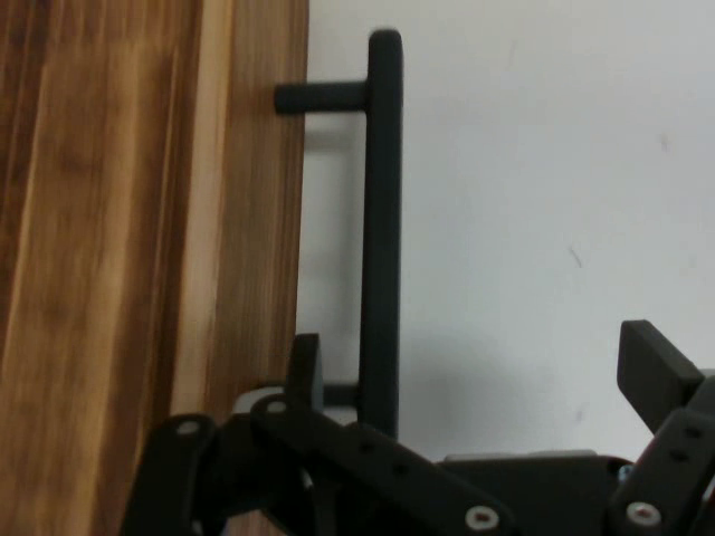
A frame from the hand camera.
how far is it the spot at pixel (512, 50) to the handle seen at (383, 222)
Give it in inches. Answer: 5.4 inches.
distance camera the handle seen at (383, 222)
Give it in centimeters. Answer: 27.3 centimeters.
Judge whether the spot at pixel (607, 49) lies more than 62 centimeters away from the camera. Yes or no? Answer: No.
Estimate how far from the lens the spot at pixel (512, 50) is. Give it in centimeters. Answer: 34.7 centimeters.
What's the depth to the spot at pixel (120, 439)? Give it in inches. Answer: 7.6 inches.
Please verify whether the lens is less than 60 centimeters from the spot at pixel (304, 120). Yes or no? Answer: Yes.
